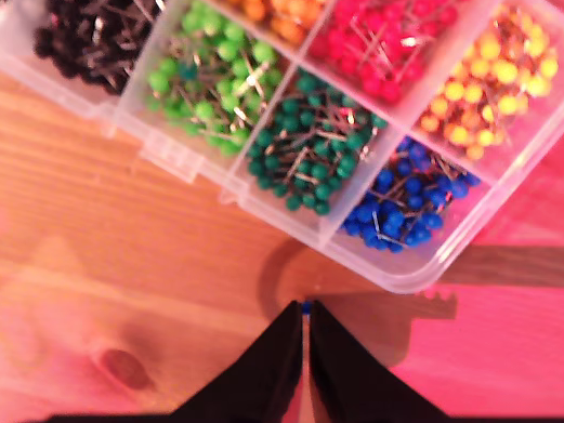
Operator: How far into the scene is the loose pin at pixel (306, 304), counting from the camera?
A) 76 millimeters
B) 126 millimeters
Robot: B
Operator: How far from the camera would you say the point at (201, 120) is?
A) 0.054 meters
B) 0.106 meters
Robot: B
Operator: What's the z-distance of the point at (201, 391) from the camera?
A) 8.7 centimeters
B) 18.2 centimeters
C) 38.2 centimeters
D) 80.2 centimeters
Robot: A
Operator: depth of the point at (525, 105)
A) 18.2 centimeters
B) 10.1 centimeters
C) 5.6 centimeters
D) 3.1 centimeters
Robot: B
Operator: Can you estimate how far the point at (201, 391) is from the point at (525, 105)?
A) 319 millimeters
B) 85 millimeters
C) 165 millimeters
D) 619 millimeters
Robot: B
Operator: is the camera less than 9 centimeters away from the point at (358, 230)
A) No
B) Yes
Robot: A
